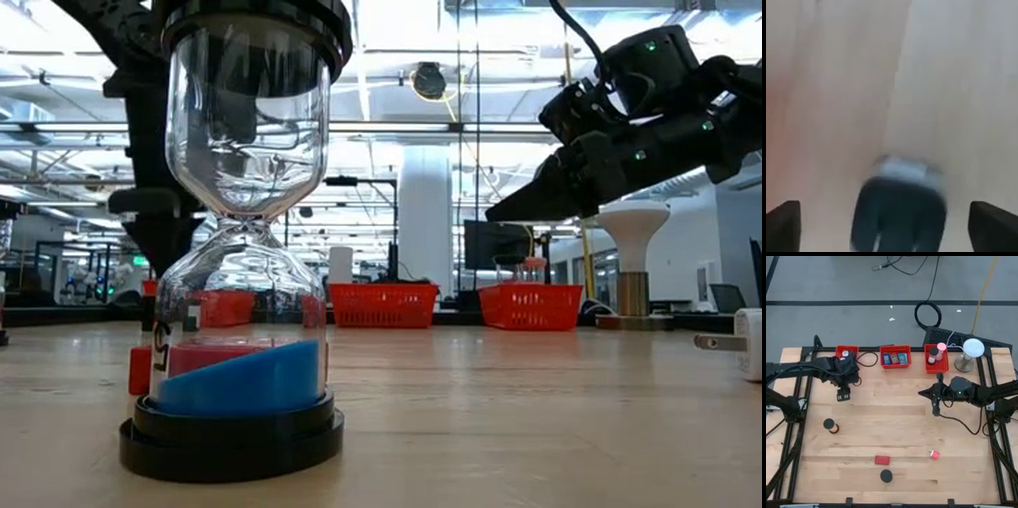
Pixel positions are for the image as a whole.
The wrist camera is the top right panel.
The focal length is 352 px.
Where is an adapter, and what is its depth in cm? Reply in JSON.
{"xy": [898, 223], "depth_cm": 11.8}
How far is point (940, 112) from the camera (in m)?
0.144
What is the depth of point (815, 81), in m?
0.151
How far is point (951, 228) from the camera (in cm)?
15.3
